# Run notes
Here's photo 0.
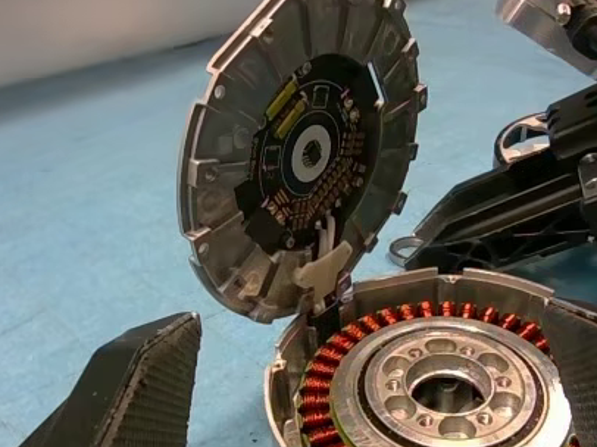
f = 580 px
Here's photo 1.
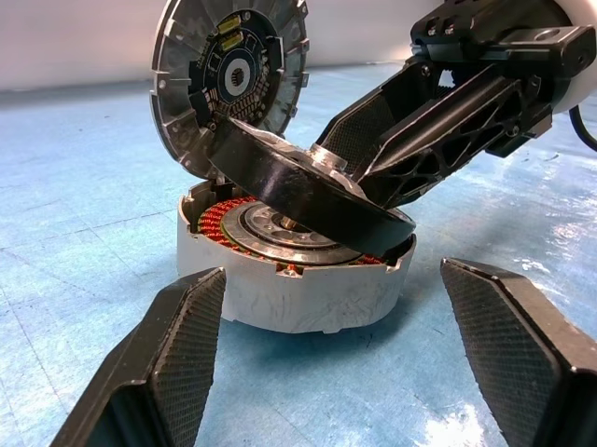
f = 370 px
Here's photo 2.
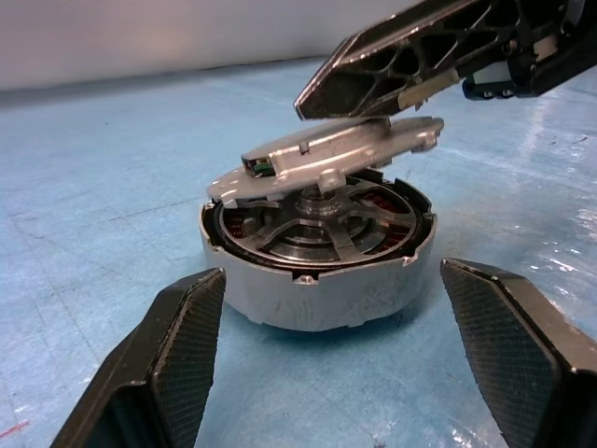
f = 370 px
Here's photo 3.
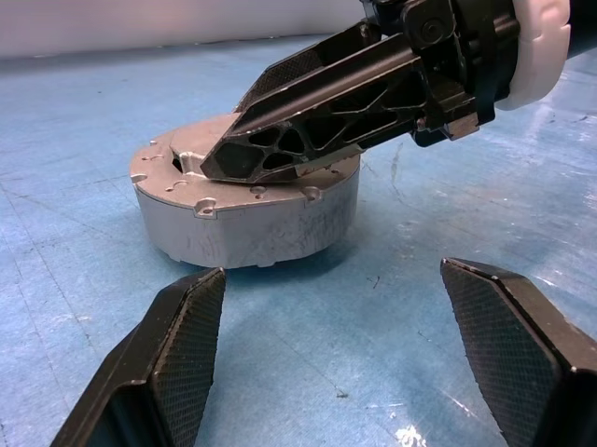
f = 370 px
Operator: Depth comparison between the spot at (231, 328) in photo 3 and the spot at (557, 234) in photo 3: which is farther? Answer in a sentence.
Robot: Checking the spot at (231, 328) in photo 3 against the spot at (557, 234) in photo 3, the farther from the camera turns out to be the spot at (557, 234) in photo 3.
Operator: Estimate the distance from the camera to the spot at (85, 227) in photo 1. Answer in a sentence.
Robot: The spot at (85, 227) in photo 1 is at a depth of 19.0 cm.
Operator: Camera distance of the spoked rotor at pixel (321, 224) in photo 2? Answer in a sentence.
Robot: The camera is separated from the spoked rotor at pixel (321, 224) in photo 2 by 13.0 cm.
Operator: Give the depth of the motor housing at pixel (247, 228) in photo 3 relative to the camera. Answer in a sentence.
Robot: In camera coordinates, the motor housing at pixel (247, 228) in photo 3 has a depth of 12.0 cm.
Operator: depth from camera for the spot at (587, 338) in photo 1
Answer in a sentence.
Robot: Relative to the camera, the spot at (587, 338) in photo 1 sits at a depth of 6.4 cm.
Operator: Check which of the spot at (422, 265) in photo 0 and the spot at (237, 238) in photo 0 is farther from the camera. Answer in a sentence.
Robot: Of the spot at (422, 265) in photo 0 and the spot at (237, 238) in photo 0, the more remote from the camera is the spot at (422, 265) in photo 0.
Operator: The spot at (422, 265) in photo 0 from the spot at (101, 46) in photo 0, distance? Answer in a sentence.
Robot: The straight-line distance between the spot at (422, 265) in photo 0 and the spot at (101, 46) in photo 0 is 43.6 cm.
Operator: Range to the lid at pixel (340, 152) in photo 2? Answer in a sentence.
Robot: From the lens, the lid at pixel (340, 152) in photo 2 is about 11.4 cm away.
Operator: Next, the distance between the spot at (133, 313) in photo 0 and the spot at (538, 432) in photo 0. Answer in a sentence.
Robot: Measured point to point, the spot at (133, 313) in photo 0 and the spot at (538, 432) in photo 0 are 14.8 cm apart.
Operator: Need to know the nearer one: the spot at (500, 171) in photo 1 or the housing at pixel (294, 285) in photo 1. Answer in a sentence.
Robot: In the comparison between the spot at (500, 171) in photo 1 and the housing at pixel (294, 285) in photo 1, the closer to the camera is the housing at pixel (294, 285) in photo 1.
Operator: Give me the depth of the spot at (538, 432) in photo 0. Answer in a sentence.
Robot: The camera's distance to the spot at (538, 432) in photo 0 comes out to 12.2 cm.
